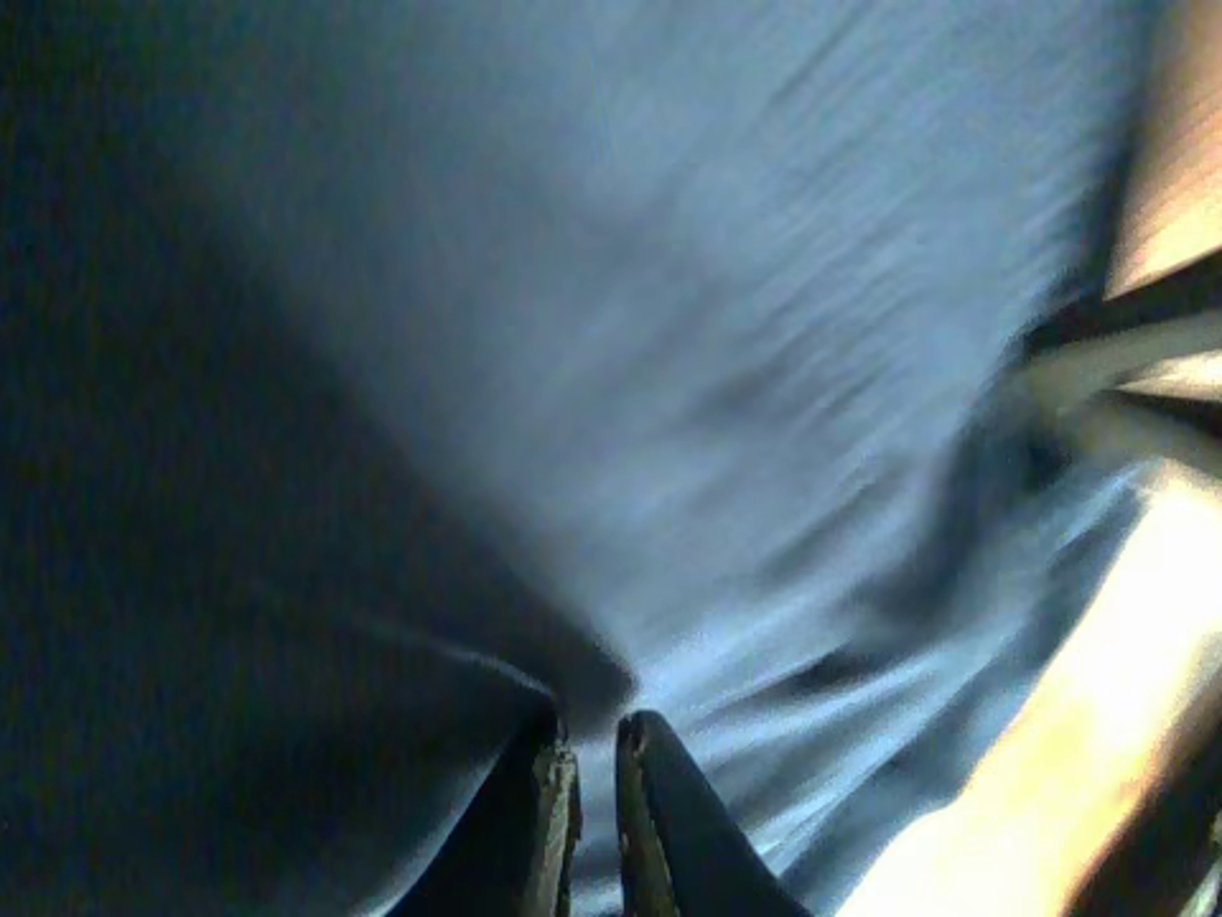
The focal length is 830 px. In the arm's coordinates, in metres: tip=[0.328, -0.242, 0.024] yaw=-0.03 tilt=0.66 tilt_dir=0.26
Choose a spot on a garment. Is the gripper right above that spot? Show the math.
Garment: pixel (400, 345)
Spot straight below the gripper: (483, 661)
Offset right in the picture ≈ -0.009 m
Offset up in the picture ≈ 0.045 m
Picture right, in the arm's axes = (cos(yaw), sin(yaw)) = (cos(-0.03), sin(-0.03)) = (1.000, -0.030)
Picture up, in the arm's axes = (-sin(yaw), cos(yaw)) = (0.030, 1.000)
Move = offset right × picture right + offset up × picture up = -0.009 × (1.000, -0.030) + 0.045 × (0.030, 1.000) = (-0.008, 0.045) m
Goal = tip + move = (0.328, -0.242) + (-0.008, 0.045) = (0.320, -0.197) m
Length of the move = √((-0.008)² + 0.045²) = 0.046 m
Lined up (within 0.02 m)? 0.046 ≥ 0.02, so no
